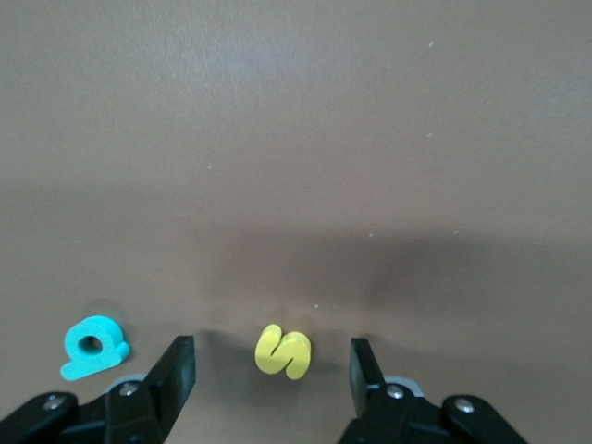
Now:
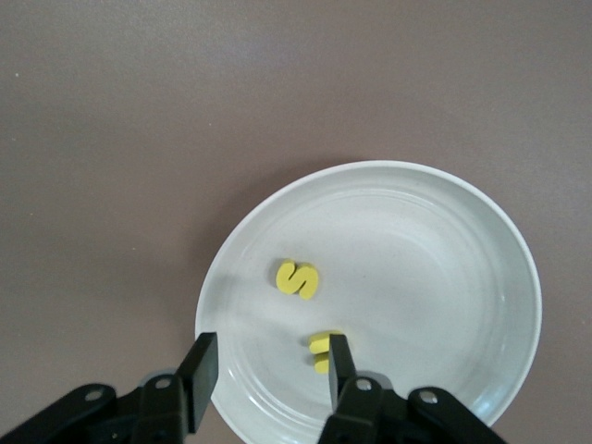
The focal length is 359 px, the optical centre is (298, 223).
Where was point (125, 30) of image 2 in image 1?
out of view
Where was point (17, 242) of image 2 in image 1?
[439, 278]
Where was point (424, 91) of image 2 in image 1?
out of view
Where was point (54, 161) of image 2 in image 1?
[483, 154]
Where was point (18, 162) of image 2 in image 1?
[434, 168]
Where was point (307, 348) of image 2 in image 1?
out of view
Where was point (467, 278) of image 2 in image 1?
out of view
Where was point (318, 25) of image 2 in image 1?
out of view
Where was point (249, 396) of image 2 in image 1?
out of view
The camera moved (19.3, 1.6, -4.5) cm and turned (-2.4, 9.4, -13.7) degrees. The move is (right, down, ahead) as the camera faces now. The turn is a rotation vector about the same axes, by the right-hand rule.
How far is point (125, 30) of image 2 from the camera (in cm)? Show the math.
Match in image 1: out of view, so can't triangulate
Depth ≈ 18.8 cm
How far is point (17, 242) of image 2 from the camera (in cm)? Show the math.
Match in image 1: (439, 278)
Lens distortion: small
With the camera's turn undone = (439, 278) rotated by (2.4, -9.4, 13.7) degrees = (360, 284)
Disparity in x = 360 - 17 = 343 px
Pixels from centre = 360 - 298 = 62 px
Depth = (focal length · move right - pixels from centre · move ahead) / disparity = (359 · 19.3 - 62 · (-4.5)) / 343 = (6928.7 - (-279)) / 343 = 7207.7 / 343 = 21.0 cm
